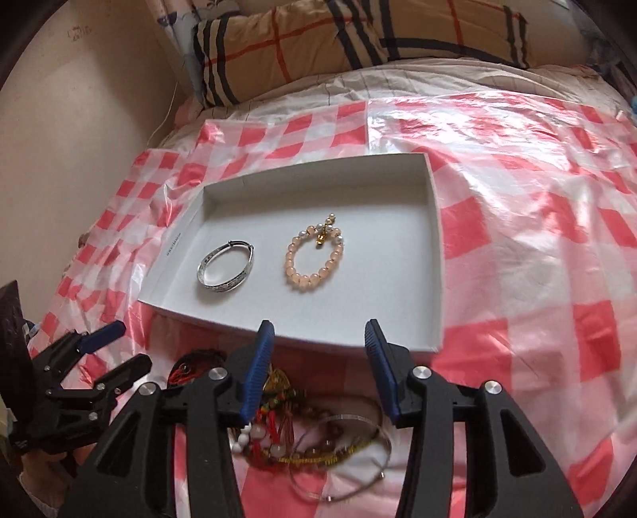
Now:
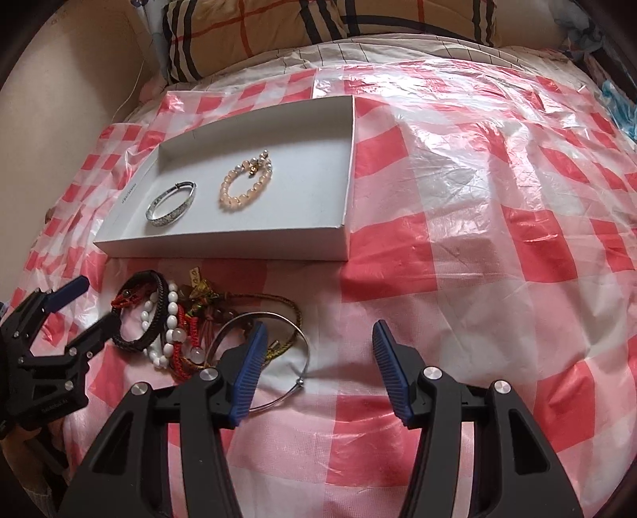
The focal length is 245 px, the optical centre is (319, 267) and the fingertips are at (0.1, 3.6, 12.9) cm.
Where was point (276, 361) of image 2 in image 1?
[358, 456]
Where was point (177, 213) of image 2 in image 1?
[236, 282]
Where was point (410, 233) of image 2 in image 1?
[494, 342]
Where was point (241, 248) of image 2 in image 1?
[322, 348]
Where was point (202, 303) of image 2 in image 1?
[279, 399]
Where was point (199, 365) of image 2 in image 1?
[279, 459]
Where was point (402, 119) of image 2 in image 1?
[475, 185]
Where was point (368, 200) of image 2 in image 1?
[448, 293]
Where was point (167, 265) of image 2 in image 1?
[228, 342]
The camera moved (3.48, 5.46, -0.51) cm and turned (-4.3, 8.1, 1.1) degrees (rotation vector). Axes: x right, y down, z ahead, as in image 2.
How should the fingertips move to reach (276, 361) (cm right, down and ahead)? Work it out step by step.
Match in image 1: (358, 456)
Lens distortion: too large to triangulate
Depth by eye ≈ 13.7 cm
Right of the camera ≈ -2.6 cm
Down from the camera ≈ 5.6 cm
From the fingertips = (right, down, depth) − fingertips = (-2.6, 5.6, 13.7) − (0.1, 3.6, 12.9) = (-2.7, 2.0, 0.8) cm
If I closed now, would that point be between the fingertips? no
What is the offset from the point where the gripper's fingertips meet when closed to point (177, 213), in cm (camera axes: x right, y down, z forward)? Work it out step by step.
Match in image 1: (236, 282)
Lens distortion: too large to triangulate
Depth by eye ≈ 21.7 cm
Right of the camera ≈ -14.6 cm
Down from the camera ≈ -5.5 cm
From the fingertips = (right, down, depth) − fingertips = (-14.6, -5.5, 21.7) − (0.1, 3.6, 12.9) = (-14.7, -9.1, 8.8) cm
If I closed now, would that point be between the fingertips? no
